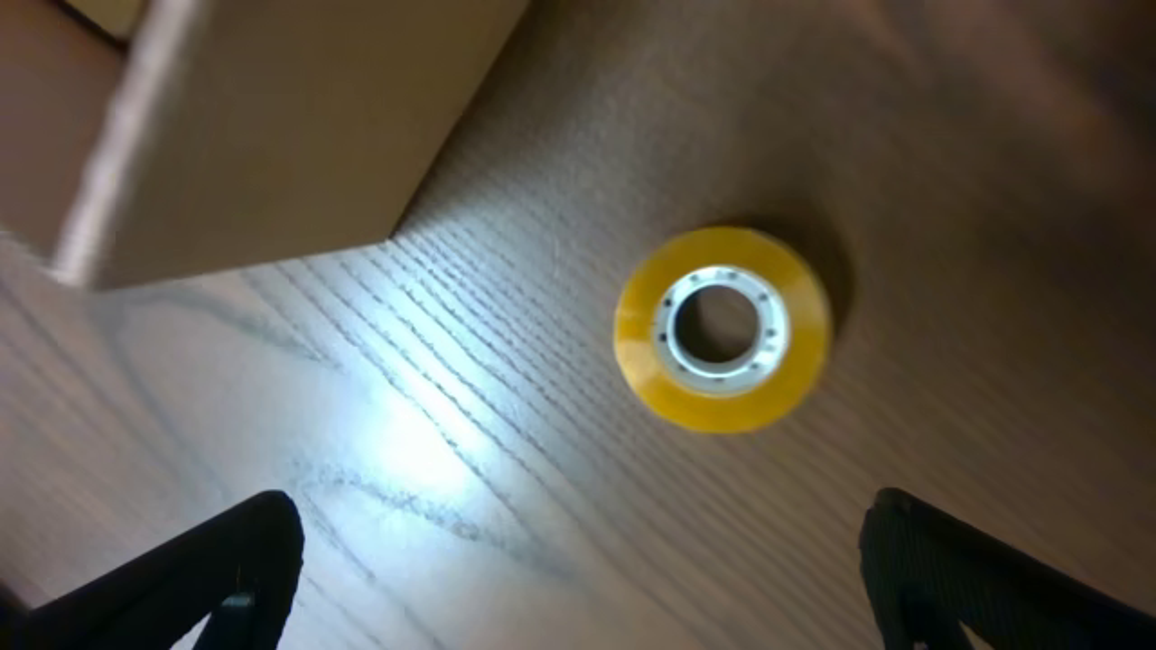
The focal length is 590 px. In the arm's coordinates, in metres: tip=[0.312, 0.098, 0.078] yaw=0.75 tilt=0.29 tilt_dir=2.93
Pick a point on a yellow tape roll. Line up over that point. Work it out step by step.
Yellow tape roll: at (719, 398)
Spot straight below the gripper: (623, 379)
Error right in the image ~ 0.028 m
Error up in the image ~ 0.001 m
Image right, in the arm's axes = (cos(yaw), sin(yaw)) = (cos(0.75), sin(0.75)) = (0.732, 0.682)
Image up, in the arm's axes = (-sin(yaw), cos(yaw)) = (-0.682, 0.732)
Move = error right * image right + error up * image up = 0.028 * (0.732, 0.682) + 0.001 * (-0.682, 0.732) = (0.020, 0.020) m
Target = tip + move = (0.312, 0.098) + (0.020, 0.020) = (0.332, 0.118) m
Distance to move = sqrt(0.020**2 + 0.020**2) = 0.028 m
Lined up to begin with (within 0.02 m)? 0.028 >= 0.02, so no
